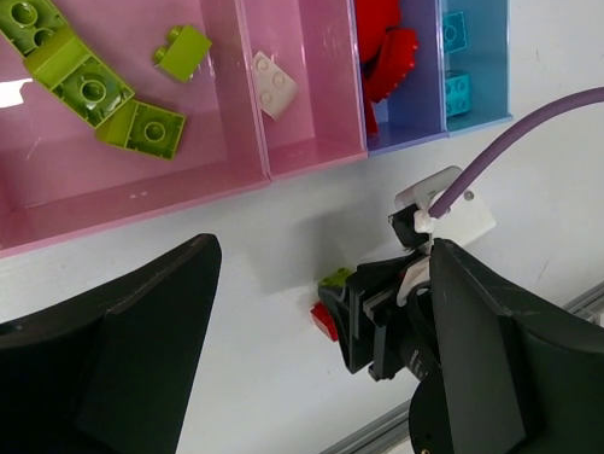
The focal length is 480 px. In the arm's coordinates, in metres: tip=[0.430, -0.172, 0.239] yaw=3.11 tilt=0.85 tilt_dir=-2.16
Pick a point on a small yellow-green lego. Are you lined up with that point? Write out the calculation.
Small yellow-green lego: at (183, 56)
Spot straight below the gripper: (169, 165)
Gap right in the image ≈ 0.005 m
Gap up in the image ≈ 0.072 m
Image right, in the arm's axes = (cos(yaw), sin(yaw)) = (cos(3.11), sin(3.11)) = (-1.000, 0.032)
Image up, in the arm's axes = (-sin(yaw), cos(yaw)) = (-0.032, -1.000)
Move = gap right × image right + gap up × image up = 0.005 × (-1.000, 0.032) + 0.072 × (-0.032, -1.000) = (-0.007, -0.072) m
Goal = tip + move = (0.430, -0.172) + (-0.007, -0.072) = (0.423, -0.244) m
Distance to move = √((-0.007)² + (-0.072)²) = 0.072 m
Lined up (within 0.02 m)? 0.072 ≥ 0.02, so no
